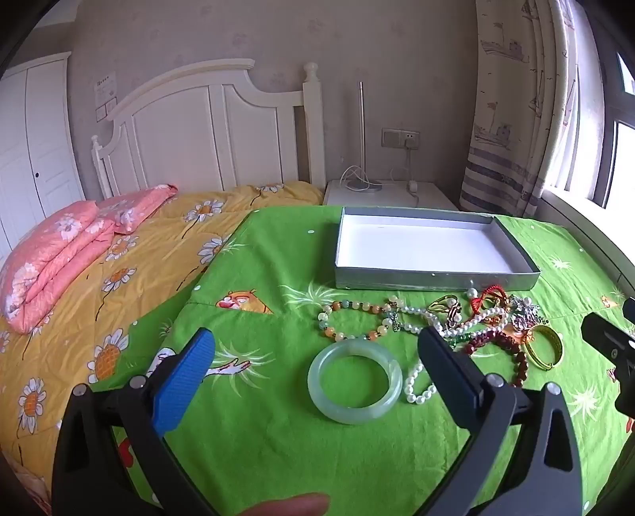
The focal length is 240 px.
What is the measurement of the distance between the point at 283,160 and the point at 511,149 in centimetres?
97.3

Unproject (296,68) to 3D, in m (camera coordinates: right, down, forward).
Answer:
(-0.090, -0.852, 0.829)

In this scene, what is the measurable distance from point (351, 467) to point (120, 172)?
1.805 metres

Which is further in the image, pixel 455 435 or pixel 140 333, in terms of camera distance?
pixel 140 333

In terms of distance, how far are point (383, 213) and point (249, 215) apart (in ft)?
0.871

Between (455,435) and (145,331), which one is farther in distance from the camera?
(145,331)

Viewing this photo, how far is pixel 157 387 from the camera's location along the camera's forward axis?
0.204 ft

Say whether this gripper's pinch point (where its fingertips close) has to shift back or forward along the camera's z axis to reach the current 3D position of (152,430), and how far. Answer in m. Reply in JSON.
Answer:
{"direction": "back", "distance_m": 0.086}

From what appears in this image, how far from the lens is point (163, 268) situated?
0.635m

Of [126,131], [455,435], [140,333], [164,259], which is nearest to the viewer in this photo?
[455,435]

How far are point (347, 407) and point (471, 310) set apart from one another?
0.610 ft

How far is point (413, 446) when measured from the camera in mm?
137

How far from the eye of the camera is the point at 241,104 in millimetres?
910

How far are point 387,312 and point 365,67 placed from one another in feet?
3.471

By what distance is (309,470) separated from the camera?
131mm

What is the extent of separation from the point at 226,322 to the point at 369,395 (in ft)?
0.559

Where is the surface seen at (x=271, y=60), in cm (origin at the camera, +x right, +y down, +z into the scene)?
(-20.1, -90.2, 80.9)

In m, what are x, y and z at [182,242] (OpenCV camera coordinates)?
(-0.472, -0.068, 0.772)

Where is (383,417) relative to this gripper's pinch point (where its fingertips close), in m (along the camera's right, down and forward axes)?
(0.054, 0.091, 0.032)

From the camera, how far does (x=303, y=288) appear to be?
0.967 feet

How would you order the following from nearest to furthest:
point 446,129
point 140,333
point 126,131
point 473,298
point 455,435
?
point 455,435
point 473,298
point 140,333
point 446,129
point 126,131

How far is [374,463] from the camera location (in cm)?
13.1

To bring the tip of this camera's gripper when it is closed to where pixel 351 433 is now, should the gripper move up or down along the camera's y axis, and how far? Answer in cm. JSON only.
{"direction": "down", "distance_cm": 9.8}

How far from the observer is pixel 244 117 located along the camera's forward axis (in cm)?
94.8

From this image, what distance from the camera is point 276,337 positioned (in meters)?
0.239

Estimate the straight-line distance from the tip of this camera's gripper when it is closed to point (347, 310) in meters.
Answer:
0.137

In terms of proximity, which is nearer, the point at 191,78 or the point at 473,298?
the point at 473,298
